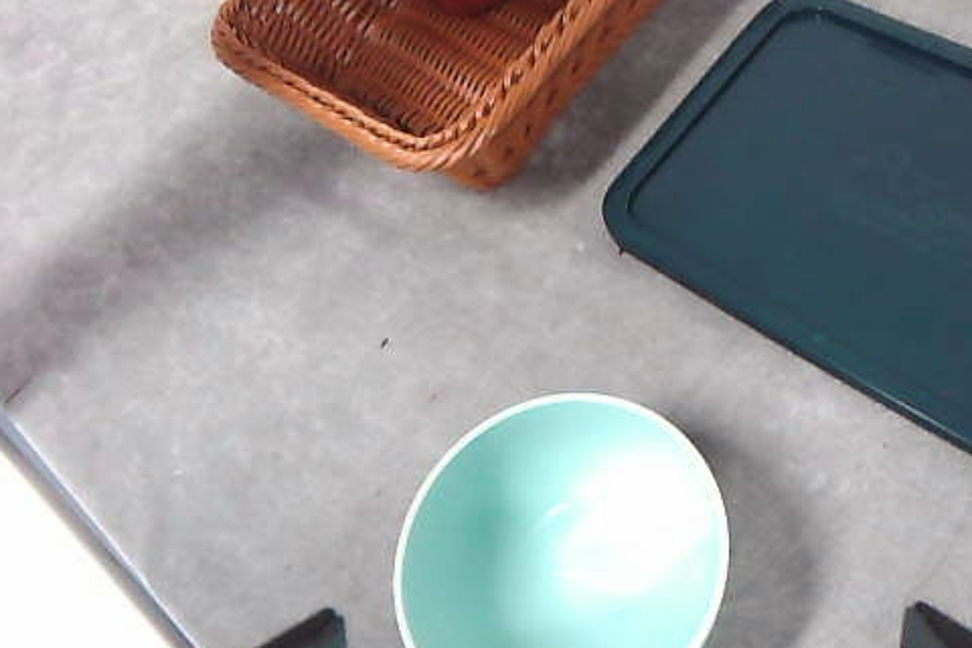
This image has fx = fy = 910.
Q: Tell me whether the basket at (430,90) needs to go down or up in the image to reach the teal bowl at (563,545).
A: down
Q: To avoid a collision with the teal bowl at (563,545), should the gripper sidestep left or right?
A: right
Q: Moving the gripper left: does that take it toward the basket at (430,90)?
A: yes
